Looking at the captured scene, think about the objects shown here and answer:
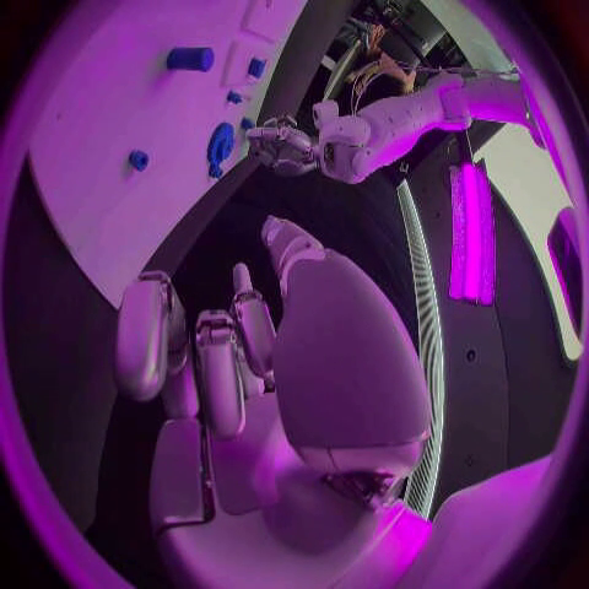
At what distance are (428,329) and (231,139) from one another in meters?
1.822

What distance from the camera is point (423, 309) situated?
1364mm

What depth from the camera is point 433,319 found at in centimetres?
123.4

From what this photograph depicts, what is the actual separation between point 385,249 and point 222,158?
168.9 centimetres

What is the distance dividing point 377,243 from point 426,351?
0.949 m

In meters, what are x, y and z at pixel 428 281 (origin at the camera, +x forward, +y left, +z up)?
(1.430, -1.517, 0.107)

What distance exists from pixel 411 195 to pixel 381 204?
3.545ft

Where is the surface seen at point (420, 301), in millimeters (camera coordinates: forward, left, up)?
(1436, -1383, -63)

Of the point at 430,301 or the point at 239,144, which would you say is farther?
the point at 430,301

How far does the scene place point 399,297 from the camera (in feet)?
4.497

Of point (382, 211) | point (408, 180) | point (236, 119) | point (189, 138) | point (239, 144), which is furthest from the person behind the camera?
point (408, 180)

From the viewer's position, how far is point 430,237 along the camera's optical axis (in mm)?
1639

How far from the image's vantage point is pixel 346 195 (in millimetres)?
1458

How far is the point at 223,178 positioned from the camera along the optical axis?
332 mm

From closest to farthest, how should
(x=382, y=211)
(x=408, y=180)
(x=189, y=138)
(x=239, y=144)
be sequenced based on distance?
(x=189, y=138)
(x=239, y=144)
(x=382, y=211)
(x=408, y=180)

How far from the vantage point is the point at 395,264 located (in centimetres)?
151.6

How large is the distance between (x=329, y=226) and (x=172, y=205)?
3.726ft

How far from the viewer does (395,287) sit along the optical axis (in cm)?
138.1

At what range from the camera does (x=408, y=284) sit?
1.528 metres

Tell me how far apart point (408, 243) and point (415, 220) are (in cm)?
39.0

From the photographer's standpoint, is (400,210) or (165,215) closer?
(165,215)

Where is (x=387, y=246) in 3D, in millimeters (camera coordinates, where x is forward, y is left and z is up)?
(1543, -1025, 403)

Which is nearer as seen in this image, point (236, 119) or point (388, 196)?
point (236, 119)
